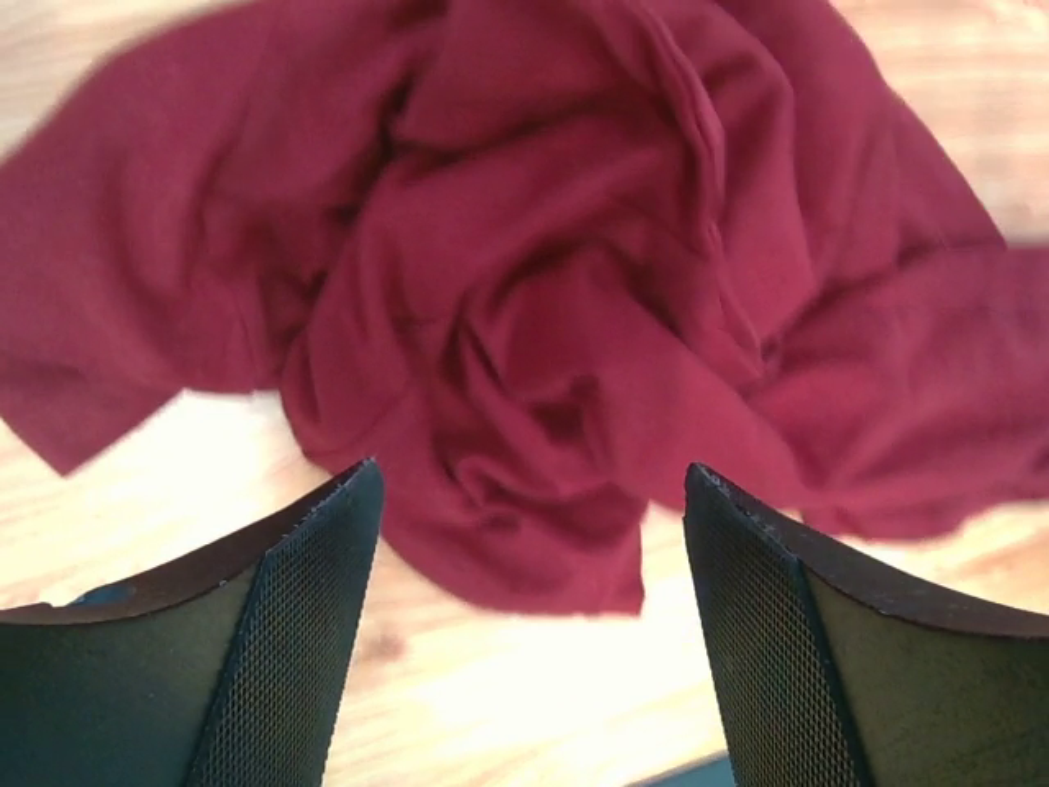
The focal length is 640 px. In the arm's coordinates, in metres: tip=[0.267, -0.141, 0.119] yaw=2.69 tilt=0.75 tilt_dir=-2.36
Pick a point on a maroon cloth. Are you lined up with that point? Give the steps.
Maroon cloth: pixel (541, 253)
Spot straight below the gripper: (459, 414)
Offset right in the image ≈ 0.019 m
Offset up in the image ≈ 0.056 m
Image right, in the arm's axes = (cos(yaw), sin(yaw)) = (cos(2.69), sin(2.69)) = (-0.900, 0.436)
Image up, in the arm's axes = (-sin(yaw), cos(yaw)) = (-0.436, -0.900)
Move = offset right · image right + offset up · image up = 0.019 · (-0.900, 0.436) + 0.056 · (-0.436, -0.900) = (-0.042, -0.042) m
New position = tip + move = (0.267, -0.141) + (-0.042, -0.042) = (0.225, -0.183) m
Distance to move = √((-0.042)² + (-0.042)²) = 0.059 m
Lined up (within 0.02 m)? 0.059 ≥ 0.02, so no
